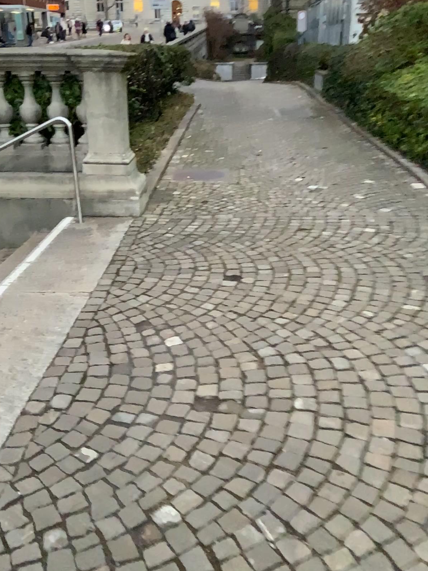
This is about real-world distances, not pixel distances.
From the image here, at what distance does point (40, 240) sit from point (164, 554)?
3.33 metres

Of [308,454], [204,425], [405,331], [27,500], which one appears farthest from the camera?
[405,331]

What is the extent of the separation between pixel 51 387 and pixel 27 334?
1.92 ft

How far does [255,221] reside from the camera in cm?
497

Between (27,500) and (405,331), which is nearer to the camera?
(27,500)

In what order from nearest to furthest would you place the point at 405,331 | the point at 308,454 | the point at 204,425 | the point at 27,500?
the point at 27,500
the point at 308,454
the point at 204,425
the point at 405,331

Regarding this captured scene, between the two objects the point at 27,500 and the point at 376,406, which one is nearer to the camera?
the point at 27,500

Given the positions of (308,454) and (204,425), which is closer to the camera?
(308,454)

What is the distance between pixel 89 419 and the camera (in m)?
2.47

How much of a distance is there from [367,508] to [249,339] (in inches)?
50.2

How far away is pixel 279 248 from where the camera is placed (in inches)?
173

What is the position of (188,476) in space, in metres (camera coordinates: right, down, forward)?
(-0.10, 0.71, 2.15)

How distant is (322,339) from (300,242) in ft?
5.14

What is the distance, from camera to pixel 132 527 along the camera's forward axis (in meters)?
1.93

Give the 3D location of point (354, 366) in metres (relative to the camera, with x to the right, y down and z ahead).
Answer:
(0.69, 0.40, 2.82)

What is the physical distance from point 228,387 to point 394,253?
216 cm

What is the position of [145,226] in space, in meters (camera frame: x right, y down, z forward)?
(-0.59, -0.51, 4.88)

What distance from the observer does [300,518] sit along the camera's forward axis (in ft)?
6.34

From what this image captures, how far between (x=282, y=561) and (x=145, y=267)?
2597 millimetres

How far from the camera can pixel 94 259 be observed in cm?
421

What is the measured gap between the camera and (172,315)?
3.40 m

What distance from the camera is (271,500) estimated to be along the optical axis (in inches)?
79.4

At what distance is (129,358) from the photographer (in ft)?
9.66
